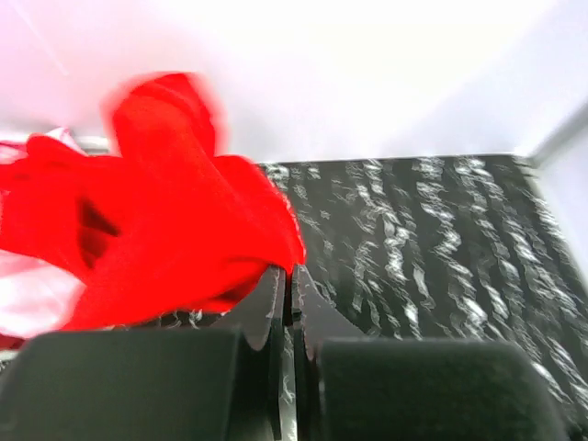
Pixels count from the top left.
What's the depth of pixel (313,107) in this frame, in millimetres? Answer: Maybe 629 millimetres.
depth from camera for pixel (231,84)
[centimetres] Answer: Roughly 55.8 centimetres.
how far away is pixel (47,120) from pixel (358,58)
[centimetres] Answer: Just about 50.4 centimetres.
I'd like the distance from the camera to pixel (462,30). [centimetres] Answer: That's 52.7 centimetres.
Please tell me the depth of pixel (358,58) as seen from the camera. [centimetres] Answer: Approximately 54.6 centimetres.
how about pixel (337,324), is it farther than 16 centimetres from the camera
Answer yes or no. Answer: no
